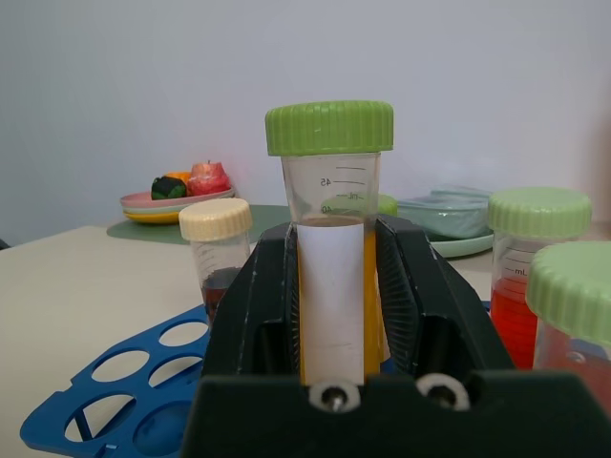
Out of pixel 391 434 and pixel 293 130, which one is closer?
pixel 391 434

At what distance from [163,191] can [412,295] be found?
2.067 ft

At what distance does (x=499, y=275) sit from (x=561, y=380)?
0.364 ft

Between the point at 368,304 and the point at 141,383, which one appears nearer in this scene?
the point at 368,304

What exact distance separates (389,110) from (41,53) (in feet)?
3.490

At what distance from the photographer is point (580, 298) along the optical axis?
0.270 ft

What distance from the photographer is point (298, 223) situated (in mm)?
97

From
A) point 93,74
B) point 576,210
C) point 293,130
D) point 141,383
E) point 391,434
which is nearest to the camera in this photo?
point 391,434

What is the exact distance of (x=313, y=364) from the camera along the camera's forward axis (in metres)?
0.103

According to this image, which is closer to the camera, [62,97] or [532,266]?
[532,266]

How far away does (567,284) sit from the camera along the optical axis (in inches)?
3.35

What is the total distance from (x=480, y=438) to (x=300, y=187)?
6.2 centimetres

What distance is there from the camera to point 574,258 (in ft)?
0.309

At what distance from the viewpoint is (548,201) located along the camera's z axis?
136mm

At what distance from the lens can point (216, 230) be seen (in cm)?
16.8

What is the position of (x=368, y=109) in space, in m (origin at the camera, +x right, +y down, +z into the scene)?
(0.014, -0.026, 0.083)

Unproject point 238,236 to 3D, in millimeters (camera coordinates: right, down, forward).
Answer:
(-30, 4, 175)

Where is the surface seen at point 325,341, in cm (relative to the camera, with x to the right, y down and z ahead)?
(0.6, 3.0, 10.0)

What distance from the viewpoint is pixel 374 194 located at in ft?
0.312

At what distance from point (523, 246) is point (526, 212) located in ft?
0.049

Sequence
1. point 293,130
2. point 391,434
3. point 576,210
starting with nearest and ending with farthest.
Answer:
1. point 391,434
2. point 293,130
3. point 576,210

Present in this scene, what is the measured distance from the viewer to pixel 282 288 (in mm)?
75

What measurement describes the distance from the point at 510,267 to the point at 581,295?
0.234 feet
